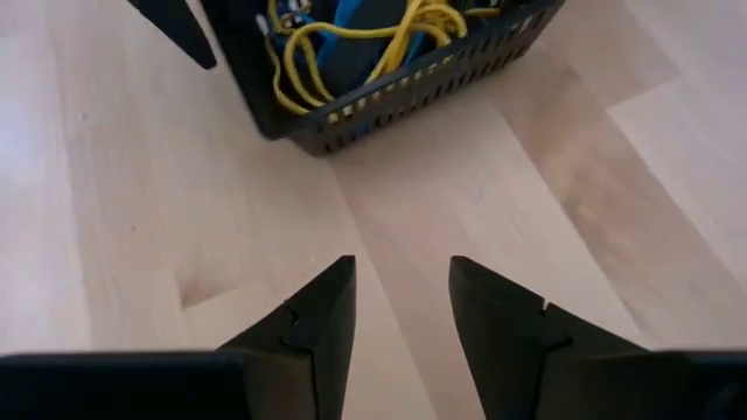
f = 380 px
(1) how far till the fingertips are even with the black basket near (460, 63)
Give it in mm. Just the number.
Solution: 86
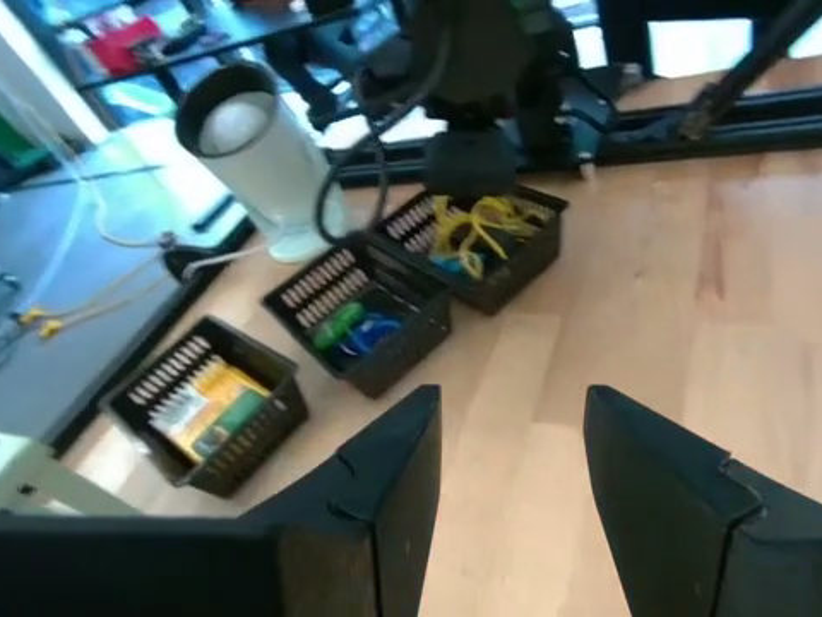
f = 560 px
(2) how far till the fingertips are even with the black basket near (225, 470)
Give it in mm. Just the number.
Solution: 237
